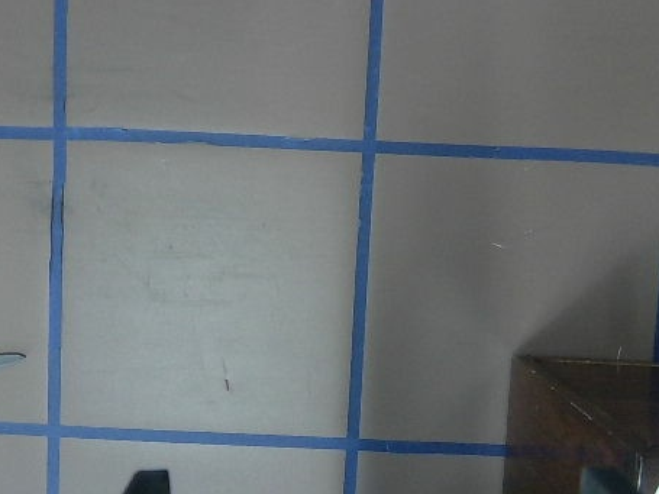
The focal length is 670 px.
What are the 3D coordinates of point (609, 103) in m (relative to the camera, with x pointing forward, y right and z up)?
(0.523, 0.218, 0.112)

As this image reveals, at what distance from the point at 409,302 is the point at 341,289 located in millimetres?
55

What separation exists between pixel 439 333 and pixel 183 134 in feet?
0.845

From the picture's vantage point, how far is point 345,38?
0.517 metres

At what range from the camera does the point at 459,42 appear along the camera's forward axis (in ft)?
1.700

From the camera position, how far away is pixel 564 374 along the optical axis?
0.490m

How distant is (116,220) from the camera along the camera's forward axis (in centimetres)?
52.8

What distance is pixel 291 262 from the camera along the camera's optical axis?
532 mm

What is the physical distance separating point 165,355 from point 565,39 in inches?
15.77

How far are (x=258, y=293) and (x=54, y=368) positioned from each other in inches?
6.93

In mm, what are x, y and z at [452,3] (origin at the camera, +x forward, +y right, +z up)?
(516, 95, 188)

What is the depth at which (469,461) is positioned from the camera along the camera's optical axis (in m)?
0.547

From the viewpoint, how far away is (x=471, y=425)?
545 millimetres

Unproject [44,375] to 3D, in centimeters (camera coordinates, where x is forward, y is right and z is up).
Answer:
(53.8, -23.0, -10.4)

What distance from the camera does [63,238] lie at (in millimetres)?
529

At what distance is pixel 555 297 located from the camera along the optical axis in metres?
0.536

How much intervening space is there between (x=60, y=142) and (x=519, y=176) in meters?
0.361

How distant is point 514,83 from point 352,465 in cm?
33.1
